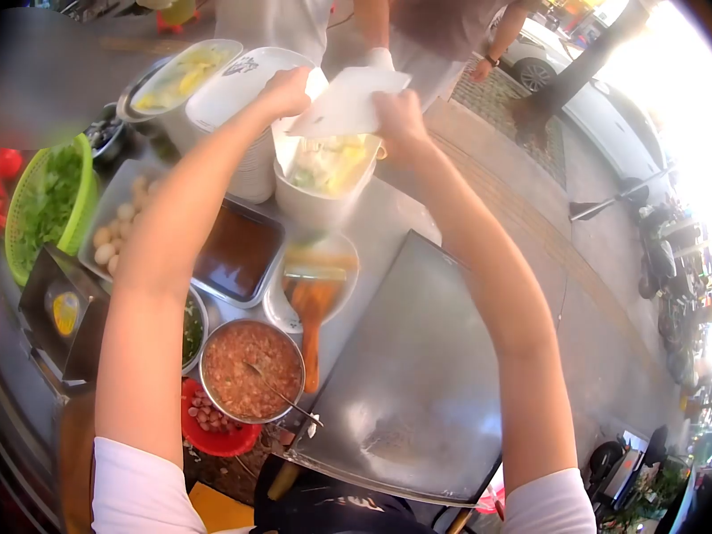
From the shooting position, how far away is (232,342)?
408mm

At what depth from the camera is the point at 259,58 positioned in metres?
0.370

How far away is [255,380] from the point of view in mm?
406

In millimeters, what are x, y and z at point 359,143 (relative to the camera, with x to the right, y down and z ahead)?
(6, -213, 438)

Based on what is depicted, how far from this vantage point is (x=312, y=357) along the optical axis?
1.568 ft

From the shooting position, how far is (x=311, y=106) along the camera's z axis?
0.326 m

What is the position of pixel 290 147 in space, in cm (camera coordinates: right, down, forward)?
(-10.2, -18.9, 39.5)

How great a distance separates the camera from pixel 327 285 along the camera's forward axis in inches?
20.71

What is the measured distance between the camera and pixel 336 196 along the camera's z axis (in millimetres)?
415

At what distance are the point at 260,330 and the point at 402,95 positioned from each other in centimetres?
39.9

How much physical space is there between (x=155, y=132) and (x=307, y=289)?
1.915ft

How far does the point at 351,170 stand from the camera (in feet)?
1.390

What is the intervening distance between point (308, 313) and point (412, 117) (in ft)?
1.232

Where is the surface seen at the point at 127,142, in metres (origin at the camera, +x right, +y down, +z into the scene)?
(-0.630, -0.351, 0.498)

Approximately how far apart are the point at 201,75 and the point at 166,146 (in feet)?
1.025

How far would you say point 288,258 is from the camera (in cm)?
51.6
